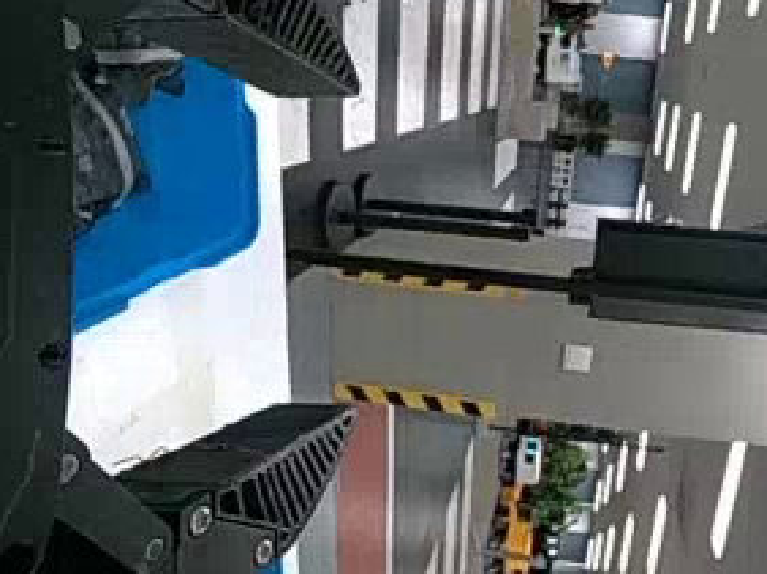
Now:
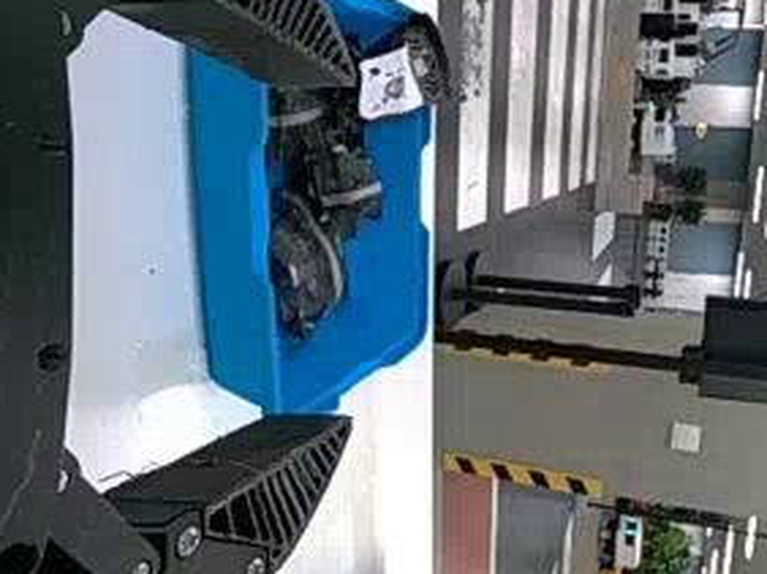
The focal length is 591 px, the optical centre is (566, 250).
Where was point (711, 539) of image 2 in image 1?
[606, 455]
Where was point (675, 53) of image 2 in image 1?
out of view
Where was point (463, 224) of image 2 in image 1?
[350, 144]
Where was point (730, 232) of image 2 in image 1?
[632, 165]
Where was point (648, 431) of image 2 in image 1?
[541, 352]
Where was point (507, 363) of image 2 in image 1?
[400, 288]
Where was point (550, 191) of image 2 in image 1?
[448, 114]
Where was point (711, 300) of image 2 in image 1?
[601, 223]
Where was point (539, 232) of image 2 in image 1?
[436, 157]
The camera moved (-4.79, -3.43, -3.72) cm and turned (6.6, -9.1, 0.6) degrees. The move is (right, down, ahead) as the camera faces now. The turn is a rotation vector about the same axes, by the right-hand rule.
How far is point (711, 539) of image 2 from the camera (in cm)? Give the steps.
In image 1: (606, 455)
Lens distortion: small
Corrected for the turn = (606, 455) rotated by (-6.6, 9.1, -0.6) degrees = (709, 540)
Disparity in x = 709 − 711 = -2 px, too small to triangulate
Depth ≈ 919.1 cm
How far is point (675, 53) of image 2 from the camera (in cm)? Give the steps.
In image 1: out of view, so can't triangulate
Depth ≈ 934.1 cm
